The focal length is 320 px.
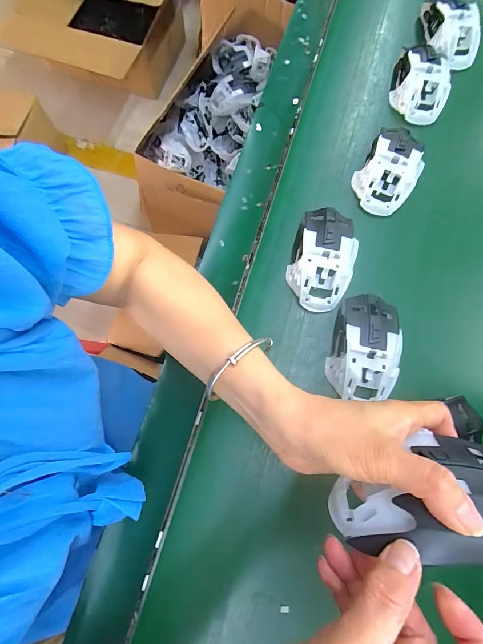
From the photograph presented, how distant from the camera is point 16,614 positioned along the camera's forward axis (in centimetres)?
18.9

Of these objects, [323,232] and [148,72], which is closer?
[323,232]

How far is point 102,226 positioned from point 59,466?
0.17m

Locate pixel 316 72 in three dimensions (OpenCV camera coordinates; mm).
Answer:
(103, -347, 447)

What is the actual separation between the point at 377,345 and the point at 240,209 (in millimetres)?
215

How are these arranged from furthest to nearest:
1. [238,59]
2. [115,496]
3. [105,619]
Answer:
[238,59], [105,619], [115,496]

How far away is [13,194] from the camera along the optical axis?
159 millimetres

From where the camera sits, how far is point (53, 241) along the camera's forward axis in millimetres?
180

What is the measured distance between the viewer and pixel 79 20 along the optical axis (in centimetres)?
116.6

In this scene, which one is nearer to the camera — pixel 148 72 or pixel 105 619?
pixel 105 619

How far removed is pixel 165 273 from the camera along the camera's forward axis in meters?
0.28

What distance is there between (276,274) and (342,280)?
7.3cm

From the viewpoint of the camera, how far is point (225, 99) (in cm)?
72.7

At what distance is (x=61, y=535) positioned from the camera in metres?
0.21

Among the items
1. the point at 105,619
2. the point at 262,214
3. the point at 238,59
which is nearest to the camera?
the point at 105,619

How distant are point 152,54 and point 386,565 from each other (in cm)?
146.4

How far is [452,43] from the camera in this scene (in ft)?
1.38

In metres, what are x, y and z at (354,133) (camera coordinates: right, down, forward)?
(0.143, -0.238, 0.408)

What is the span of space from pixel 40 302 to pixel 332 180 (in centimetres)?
34.8

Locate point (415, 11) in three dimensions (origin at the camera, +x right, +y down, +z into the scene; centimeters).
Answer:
(25.2, -45.0, 46.7)

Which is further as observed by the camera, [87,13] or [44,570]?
[87,13]

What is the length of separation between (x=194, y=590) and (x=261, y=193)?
1.358ft

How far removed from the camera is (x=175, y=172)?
2.578 feet
